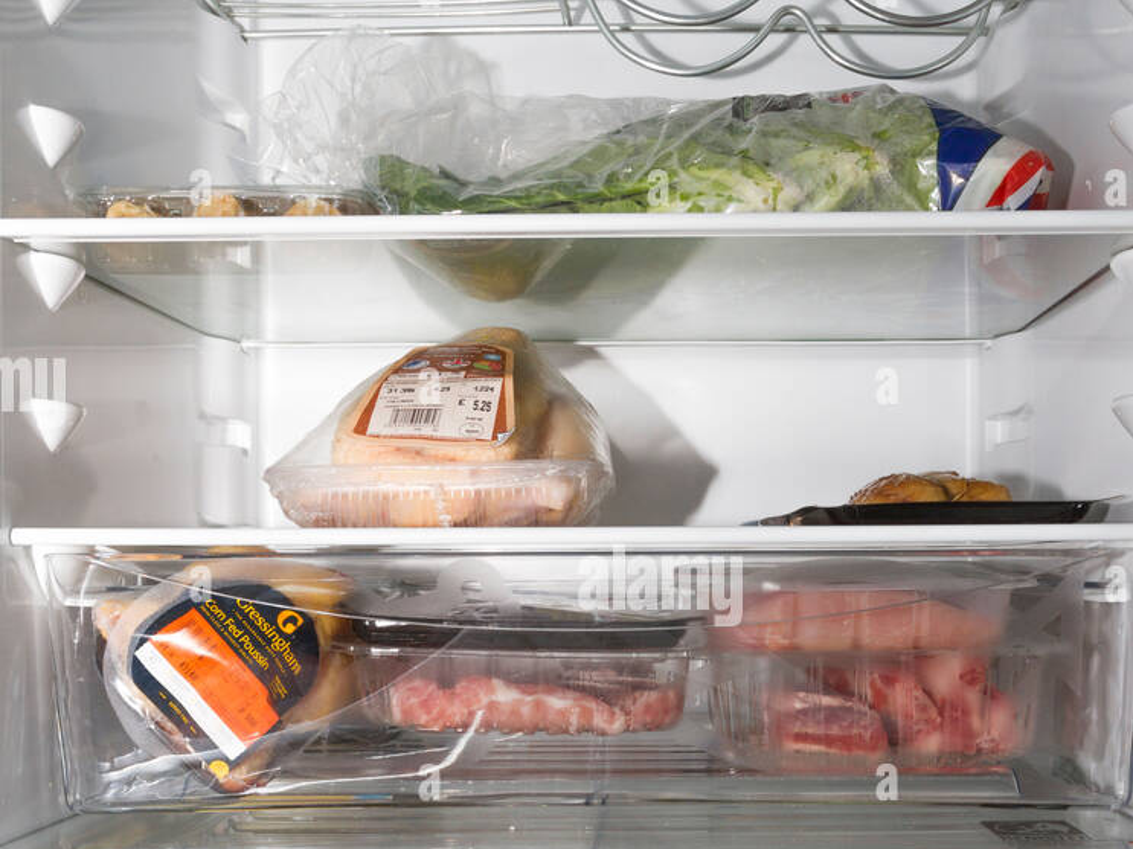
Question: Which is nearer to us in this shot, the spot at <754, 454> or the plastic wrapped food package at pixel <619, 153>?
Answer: The plastic wrapped food package at pixel <619, 153>.

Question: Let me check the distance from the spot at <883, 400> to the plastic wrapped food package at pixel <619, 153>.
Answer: 22.5 cm.

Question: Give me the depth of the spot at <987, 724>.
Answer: 66.2 cm.

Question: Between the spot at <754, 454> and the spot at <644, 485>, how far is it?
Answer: 5.8 cm.

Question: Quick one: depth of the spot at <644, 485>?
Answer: 85.4 cm.

